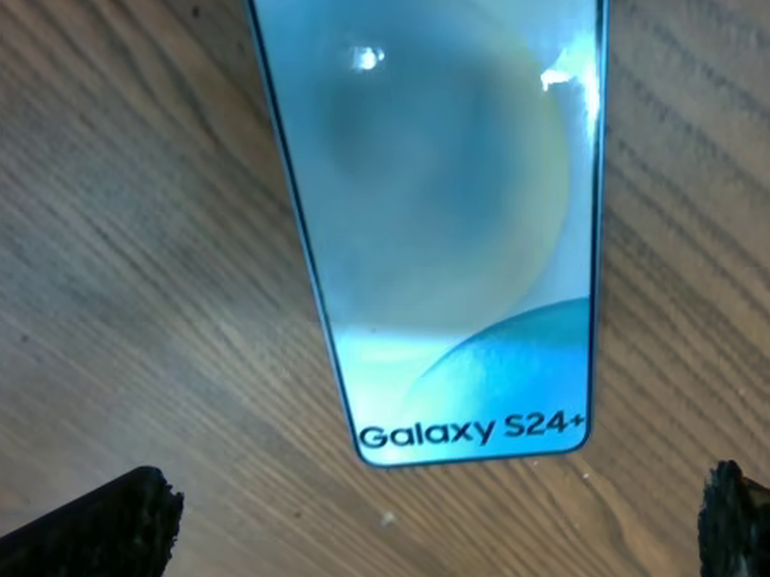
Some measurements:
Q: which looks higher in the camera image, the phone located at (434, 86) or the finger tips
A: the phone located at (434, 86)
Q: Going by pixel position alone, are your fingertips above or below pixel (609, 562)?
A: above
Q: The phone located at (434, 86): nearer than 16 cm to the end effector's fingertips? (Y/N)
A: Y
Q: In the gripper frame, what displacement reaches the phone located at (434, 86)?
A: left 0.2 cm, then up 6.1 cm, then forward 6.1 cm
